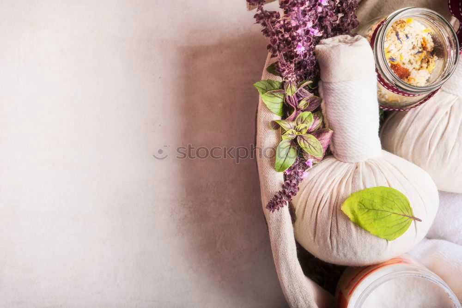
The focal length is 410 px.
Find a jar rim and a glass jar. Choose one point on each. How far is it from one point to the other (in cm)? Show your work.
Jar rim: at (383, 57), depth ≈ 31.6 cm
Glass jar: at (409, 63), depth ≈ 32.9 cm
Offset across the image ≈ 2.6 cm
Depth offset = 32.9 − 31.6 = 1.3 cm
Straight-line distance = √(offset across the image² + depth offset²) = √(2.6² + 1.3²) = 2.9 cm
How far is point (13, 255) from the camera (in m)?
0.42
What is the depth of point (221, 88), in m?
0.42
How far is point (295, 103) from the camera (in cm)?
31.5
